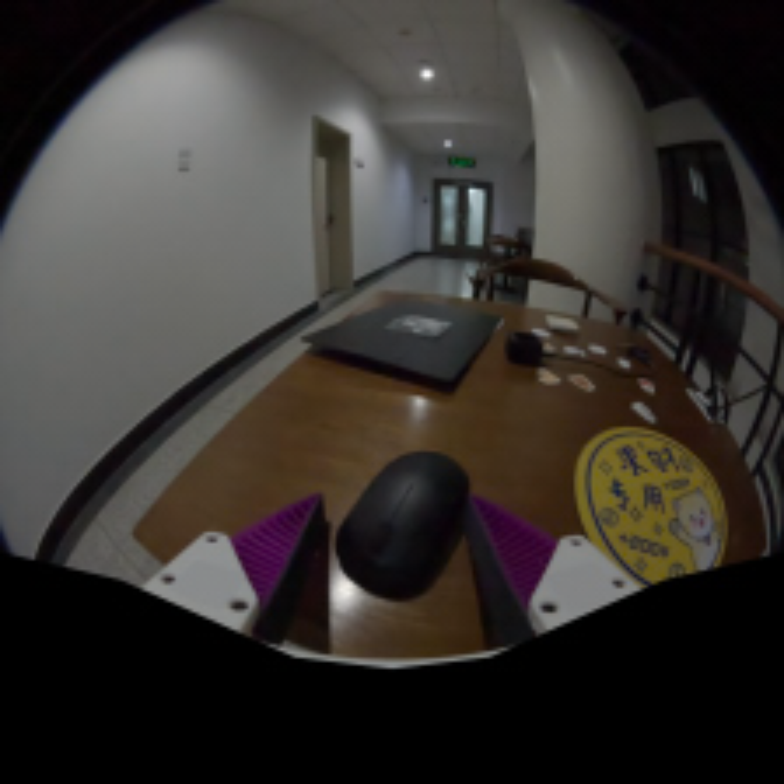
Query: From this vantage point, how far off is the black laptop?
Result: Somewhere near 43.5 cm.
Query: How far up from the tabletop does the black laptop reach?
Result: It stands 1.6 cm high.
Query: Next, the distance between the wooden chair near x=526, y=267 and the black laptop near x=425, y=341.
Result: I get 106.0 cm.
